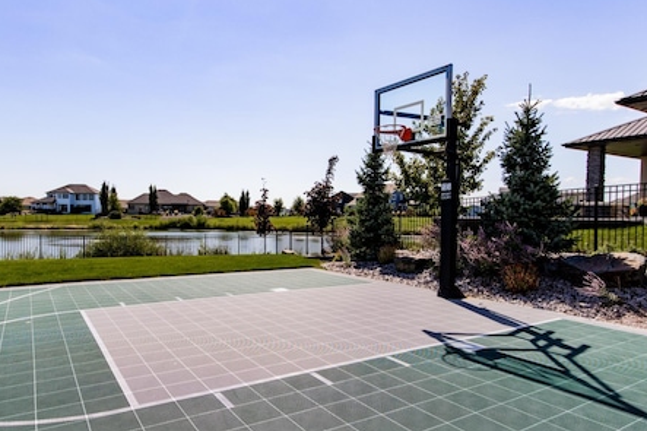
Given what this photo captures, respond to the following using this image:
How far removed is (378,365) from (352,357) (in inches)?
17.0

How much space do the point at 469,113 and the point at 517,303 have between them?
9.08m

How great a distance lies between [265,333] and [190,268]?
26.0ft

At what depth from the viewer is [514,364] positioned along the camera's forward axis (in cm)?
555

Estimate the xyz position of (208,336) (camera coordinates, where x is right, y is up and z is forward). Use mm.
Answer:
(-1697, -1779, 6393)

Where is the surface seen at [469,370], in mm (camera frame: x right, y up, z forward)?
(1632, -1764, 5269)

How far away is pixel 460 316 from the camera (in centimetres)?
824

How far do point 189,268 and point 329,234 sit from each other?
10.1 meters

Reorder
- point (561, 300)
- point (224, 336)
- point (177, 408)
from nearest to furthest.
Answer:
point (177, 408), point (224, 336), point (561, 300)

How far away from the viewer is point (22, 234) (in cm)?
2831

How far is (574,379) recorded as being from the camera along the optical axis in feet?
16.7

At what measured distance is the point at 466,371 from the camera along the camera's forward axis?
5.21 meters

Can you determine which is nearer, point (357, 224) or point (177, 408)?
point (177, 408)

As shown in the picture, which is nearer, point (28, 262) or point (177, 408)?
point (177, 408)

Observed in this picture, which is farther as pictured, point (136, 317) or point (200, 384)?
point (136, 317)

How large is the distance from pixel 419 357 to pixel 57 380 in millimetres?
4202

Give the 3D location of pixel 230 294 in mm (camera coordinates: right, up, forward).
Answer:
(-2134, -1793, 9983)

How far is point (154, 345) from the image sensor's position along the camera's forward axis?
587 cm

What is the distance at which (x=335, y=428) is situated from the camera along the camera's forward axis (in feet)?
12.0

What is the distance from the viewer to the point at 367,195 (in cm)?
1678

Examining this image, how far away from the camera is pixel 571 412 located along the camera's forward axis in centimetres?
421

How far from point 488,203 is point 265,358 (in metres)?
8.40

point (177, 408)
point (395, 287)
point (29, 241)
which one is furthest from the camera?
point (29, 241)
